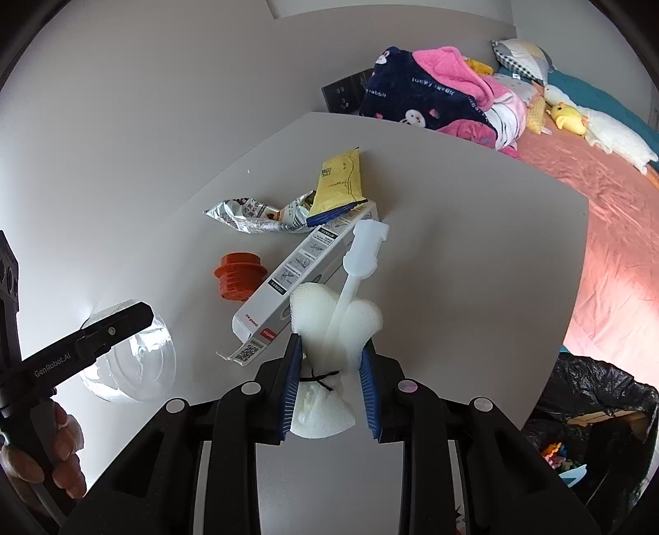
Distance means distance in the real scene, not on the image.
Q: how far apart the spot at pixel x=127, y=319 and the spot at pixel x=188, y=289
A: 12.1 centimetres
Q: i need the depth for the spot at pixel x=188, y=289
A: 24.4 centimetres
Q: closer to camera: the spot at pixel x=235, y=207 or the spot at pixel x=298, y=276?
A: The spot at pixel x=298, y=276
